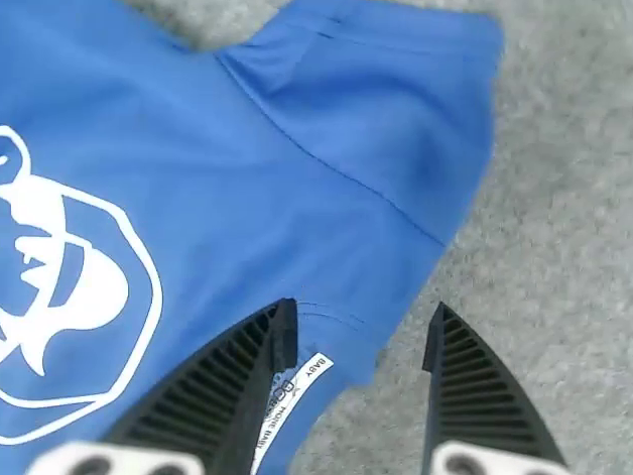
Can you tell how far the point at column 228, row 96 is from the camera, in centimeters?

Roughly 20.4 cm.

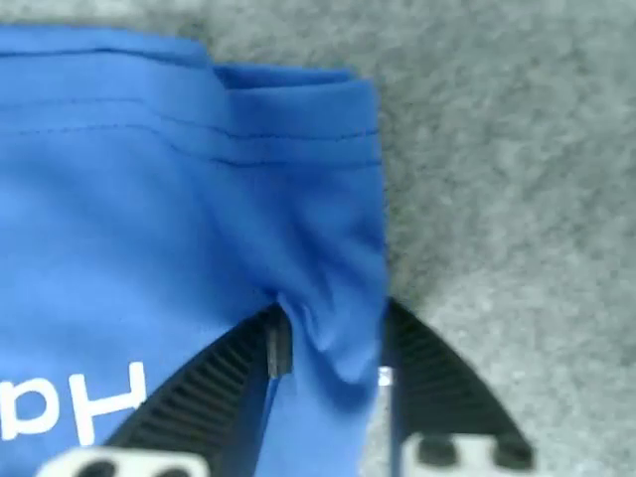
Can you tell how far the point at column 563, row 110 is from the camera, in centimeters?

Roughly 10.4 cm.

